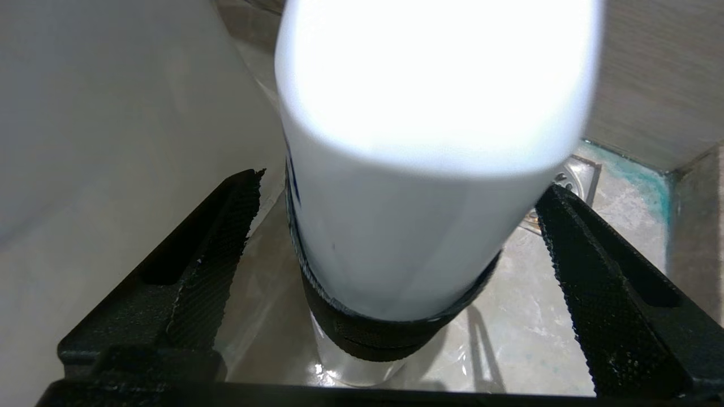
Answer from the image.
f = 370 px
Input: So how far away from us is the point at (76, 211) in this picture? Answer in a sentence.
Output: That's 16.7 cm.
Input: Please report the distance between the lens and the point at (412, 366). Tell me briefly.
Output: Looks like 26.7 cm.
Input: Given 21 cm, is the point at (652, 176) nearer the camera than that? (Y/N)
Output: N
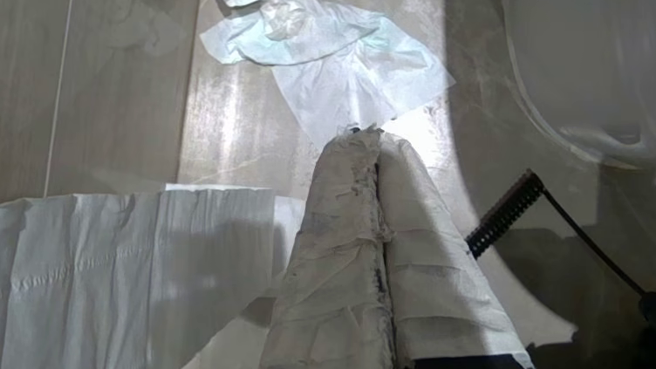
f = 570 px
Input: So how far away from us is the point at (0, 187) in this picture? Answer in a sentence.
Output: That's 28.8 cm.
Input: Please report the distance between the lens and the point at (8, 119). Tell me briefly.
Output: Looks like 28.6 cm.
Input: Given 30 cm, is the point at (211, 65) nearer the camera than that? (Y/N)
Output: N
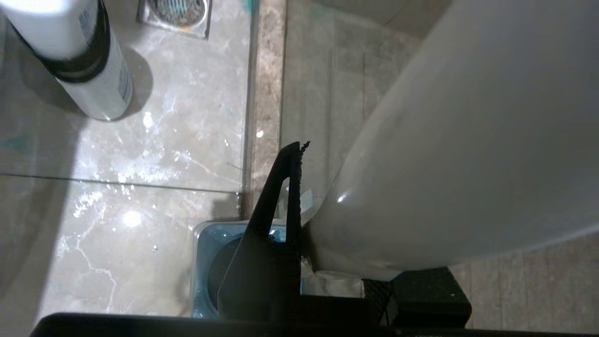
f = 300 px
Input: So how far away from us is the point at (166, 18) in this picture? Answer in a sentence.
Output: That's 48.9 cm.
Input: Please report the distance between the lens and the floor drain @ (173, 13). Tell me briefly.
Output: Looks like 49.4 cm.
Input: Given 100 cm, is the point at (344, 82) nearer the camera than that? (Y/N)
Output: Y
